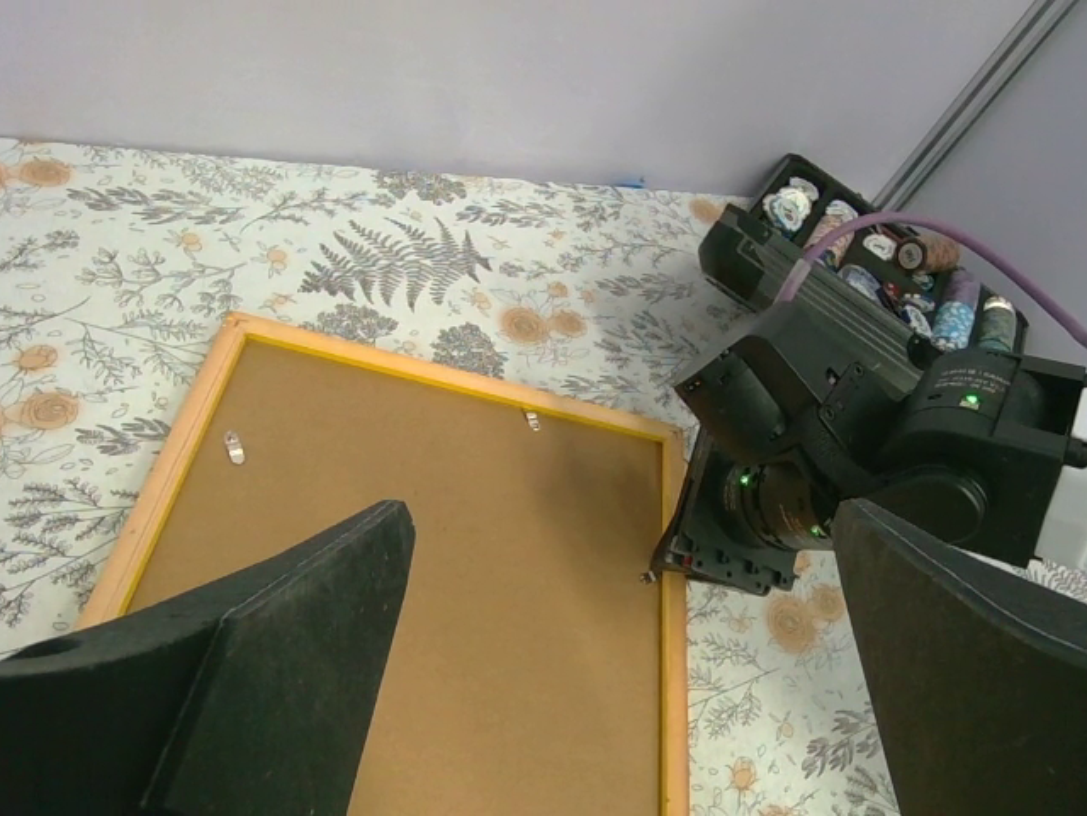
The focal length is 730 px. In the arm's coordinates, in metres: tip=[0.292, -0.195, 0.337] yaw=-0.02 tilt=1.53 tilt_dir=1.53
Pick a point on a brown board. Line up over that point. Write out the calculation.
Brown board: pixel (530, 709)
Where the gripper would land: (402, 788)
Error right in the picture ~ 0.065 m
Error up in the picture ~ 0.047 m
Picture right, in the arm's axes = (cos(yaw), sin(yaw)) = (cos(-0.02), sin(-0.02)) = (1.000, -0.020)
Picture up, in the arm's axes = (-sin(yaw), cos(yaw)) = (0.020, 1.000)
Move = error right * picture right + error up * picture up = 0.065 * (1.000, -0.020) + 0.047 * (0.020, 1.000) = (0.066, 0.046) m
Goal = tip + move = (0.292, -0.195) + (0.066, 0.046) = (0.358, -0.149) m
Distance to move = sqrt(0.066**2 + 0.046**2) = 0.080 m
Lined up already (within 0.02 m)? 0.080 >= 0.02, so no
